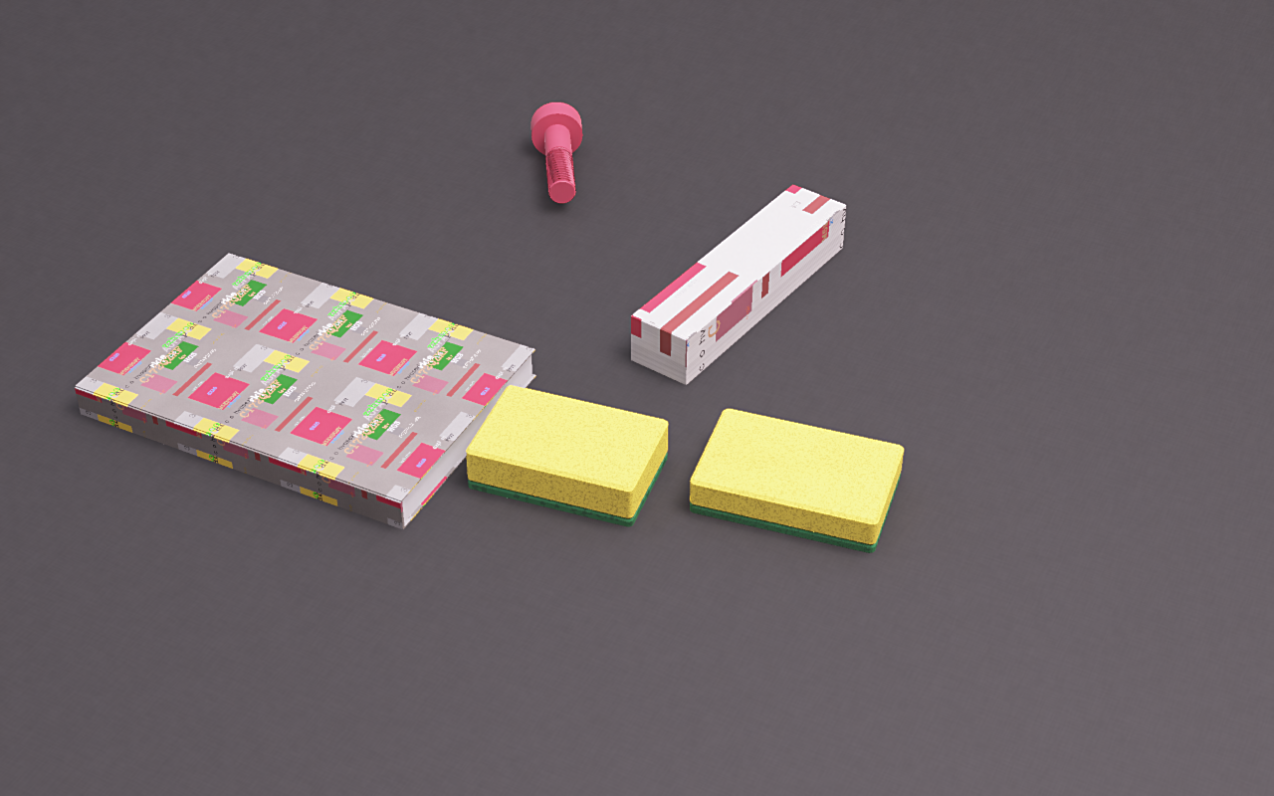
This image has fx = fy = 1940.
Query: How far is the sponge located at (x=567, y=455) from where the picture was taken (meters)?
Result: About 1.15 m from the camera.
Query: I need to know: is pixel (x=1006, y=271) over 0.8 m from the camera?
Result: yep
Query: At what distance from the camera does pixel (x=284, y=469) appear (meters)?
Result: About 1.16 m.
